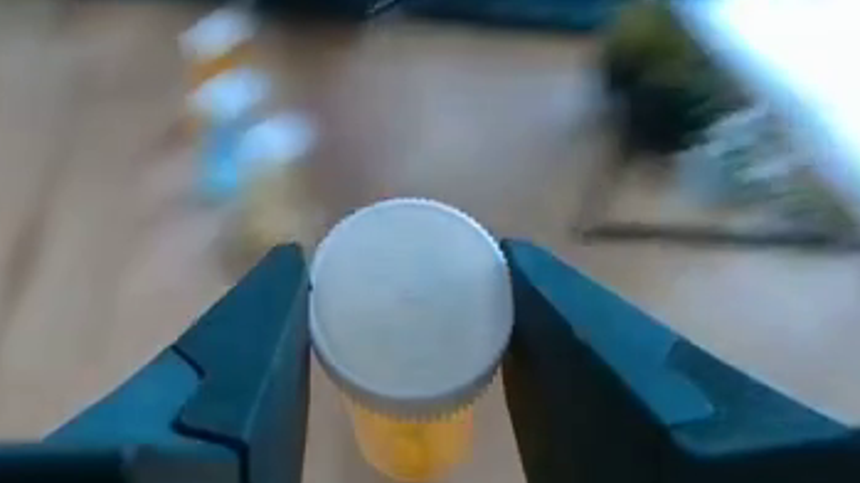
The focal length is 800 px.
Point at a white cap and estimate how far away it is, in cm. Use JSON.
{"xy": [410, 287], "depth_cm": 9.6}
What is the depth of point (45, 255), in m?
0.373
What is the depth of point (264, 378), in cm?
6.8
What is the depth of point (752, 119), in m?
0.495
